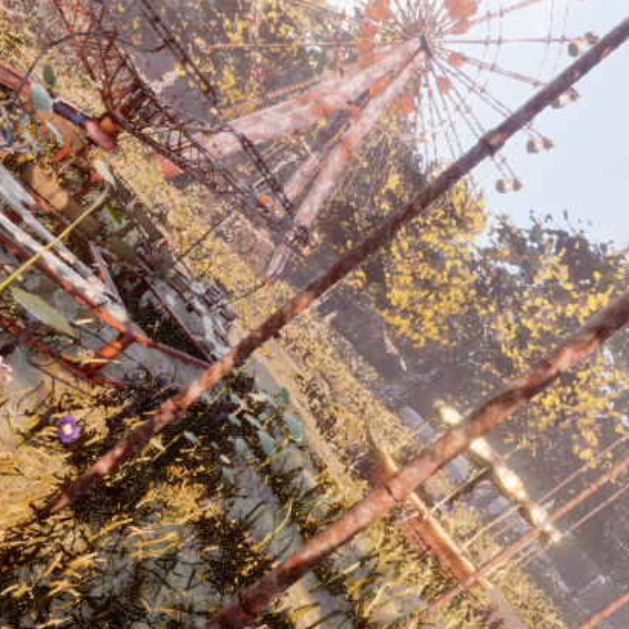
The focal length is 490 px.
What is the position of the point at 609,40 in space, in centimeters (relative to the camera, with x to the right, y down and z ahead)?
(266, -246, 469)

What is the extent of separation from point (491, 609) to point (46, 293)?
963 inches

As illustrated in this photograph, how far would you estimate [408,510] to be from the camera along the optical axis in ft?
67.0

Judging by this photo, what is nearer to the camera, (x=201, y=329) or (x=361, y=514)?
(x=361, y=514)

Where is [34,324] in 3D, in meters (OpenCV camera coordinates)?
(-3.37, 0.13, 5.77)

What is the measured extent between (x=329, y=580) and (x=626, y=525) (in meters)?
55.4

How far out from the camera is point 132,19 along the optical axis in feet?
194

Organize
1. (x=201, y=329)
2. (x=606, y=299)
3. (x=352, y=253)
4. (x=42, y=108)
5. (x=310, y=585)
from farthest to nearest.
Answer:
(x=606, y=299), (x=201, y=329), (x=310, y=585), (x=42, y=108), (x=352, y=253)

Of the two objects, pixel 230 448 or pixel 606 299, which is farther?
pixel 606 299

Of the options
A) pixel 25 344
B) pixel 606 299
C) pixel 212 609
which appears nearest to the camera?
pixel 212 609

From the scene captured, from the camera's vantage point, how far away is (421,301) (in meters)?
42.9

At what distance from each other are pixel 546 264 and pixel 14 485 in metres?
55.1

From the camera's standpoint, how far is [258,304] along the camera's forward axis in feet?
132

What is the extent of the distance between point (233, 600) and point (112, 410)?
5.31m

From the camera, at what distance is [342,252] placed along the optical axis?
41.2 m

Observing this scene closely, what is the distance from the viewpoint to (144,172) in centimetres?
3044

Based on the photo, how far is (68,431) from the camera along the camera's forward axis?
4826 millimetres

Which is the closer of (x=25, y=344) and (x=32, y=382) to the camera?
(x=32, y=382)

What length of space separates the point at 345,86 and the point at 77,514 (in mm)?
47577

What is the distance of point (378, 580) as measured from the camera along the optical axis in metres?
12.3

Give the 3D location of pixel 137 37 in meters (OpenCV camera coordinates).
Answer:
(-19.87, -30.67, 55.74)

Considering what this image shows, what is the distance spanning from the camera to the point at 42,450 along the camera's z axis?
507 centimetres

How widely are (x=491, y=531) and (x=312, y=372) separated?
41.6 metres
